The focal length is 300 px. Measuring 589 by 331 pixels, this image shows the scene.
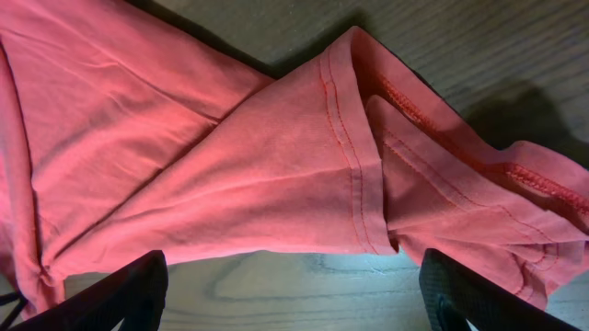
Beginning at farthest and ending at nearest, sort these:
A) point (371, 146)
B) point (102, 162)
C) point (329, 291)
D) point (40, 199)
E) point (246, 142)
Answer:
point (40, 199) > point (102, 162) > point (329, 291) > point (246, 142) > point (371, 146)

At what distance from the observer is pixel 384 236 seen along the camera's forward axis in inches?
6.62

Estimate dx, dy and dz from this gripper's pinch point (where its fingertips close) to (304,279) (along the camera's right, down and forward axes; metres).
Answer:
(0.011, 0.064, 0.162)

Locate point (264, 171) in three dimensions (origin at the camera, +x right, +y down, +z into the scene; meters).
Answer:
(-0.017, 0.005, 0.192)

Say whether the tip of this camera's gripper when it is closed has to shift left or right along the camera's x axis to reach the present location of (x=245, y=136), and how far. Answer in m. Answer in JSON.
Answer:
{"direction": "left", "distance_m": 0.028}

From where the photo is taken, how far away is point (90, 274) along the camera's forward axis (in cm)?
38.3

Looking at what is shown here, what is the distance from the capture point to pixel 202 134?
0.221m

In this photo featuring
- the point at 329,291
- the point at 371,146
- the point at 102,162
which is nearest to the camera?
the point at 371,146

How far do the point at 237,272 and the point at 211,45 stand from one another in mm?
201

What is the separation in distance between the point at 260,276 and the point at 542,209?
21.5 cm

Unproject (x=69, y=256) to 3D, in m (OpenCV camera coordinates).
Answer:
(-0.272, 0.113, 0.362)

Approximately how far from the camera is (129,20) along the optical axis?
19.2 centimetres

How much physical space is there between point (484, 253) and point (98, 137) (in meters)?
0.310

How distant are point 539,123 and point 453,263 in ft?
0.395

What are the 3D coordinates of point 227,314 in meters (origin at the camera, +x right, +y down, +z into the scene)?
(-0.069, 0.162, 0.319)

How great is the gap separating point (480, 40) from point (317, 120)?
0.293 ft

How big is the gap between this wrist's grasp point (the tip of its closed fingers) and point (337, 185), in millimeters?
89

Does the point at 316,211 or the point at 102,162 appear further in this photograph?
the point at 102,162

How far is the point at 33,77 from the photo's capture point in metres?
0.263

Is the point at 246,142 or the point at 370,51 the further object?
the point at 246,142

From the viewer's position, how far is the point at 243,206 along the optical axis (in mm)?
222

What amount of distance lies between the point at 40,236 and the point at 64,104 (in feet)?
0.733

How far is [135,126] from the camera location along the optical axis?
24.4cm

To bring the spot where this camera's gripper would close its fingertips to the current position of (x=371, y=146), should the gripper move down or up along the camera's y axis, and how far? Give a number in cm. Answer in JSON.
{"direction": "up", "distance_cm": 4.4}

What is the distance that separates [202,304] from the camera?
0.327 m

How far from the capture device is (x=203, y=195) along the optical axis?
0.231 m

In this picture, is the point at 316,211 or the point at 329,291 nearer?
the point at 316,211
